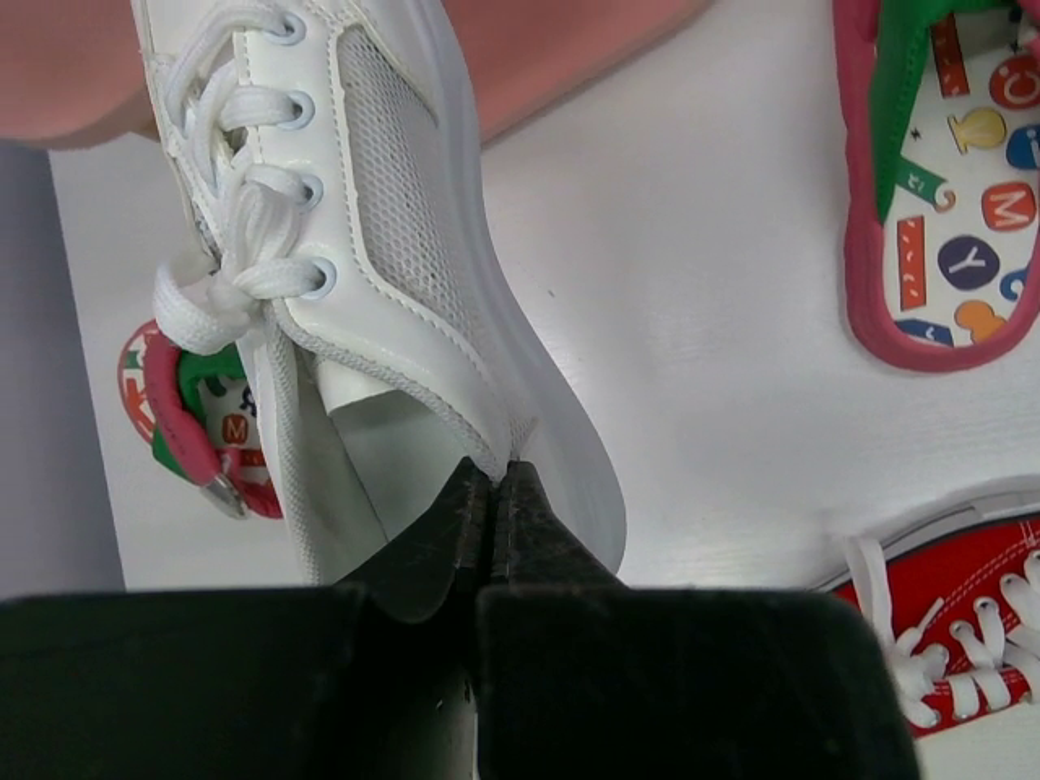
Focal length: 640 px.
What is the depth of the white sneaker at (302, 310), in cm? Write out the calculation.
True size ≈ 7.0 cm
Edge pixels: (194, 350), (489, 243)
Apparent size = √((489 − 194)² + (350 − 243)²) = 314 px
Distance = focal length × true size ÷ apparent size = 640 × 7.0 ÷ 314 = 14.3 cm
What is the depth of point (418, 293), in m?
0.129
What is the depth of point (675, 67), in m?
0.365
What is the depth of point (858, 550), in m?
0.318
